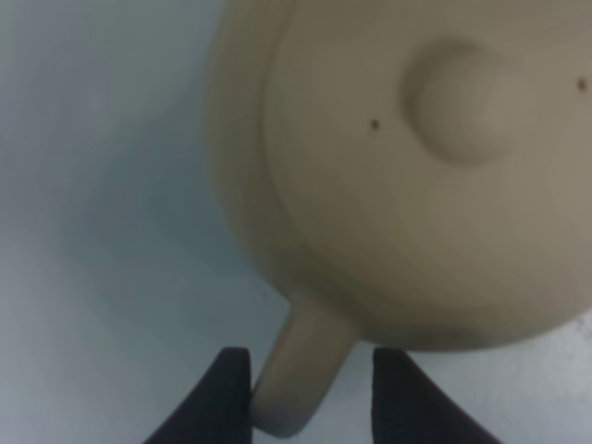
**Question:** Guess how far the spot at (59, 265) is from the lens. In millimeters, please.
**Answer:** 173mm

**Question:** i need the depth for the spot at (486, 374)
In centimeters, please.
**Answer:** 15.7cm

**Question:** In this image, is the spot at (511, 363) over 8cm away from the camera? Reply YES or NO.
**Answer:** YES

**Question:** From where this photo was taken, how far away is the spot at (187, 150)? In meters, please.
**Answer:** 0.162m

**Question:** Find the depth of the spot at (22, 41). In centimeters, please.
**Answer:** 16.8cm

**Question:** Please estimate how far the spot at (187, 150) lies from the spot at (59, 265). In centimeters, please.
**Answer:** 5.4cm

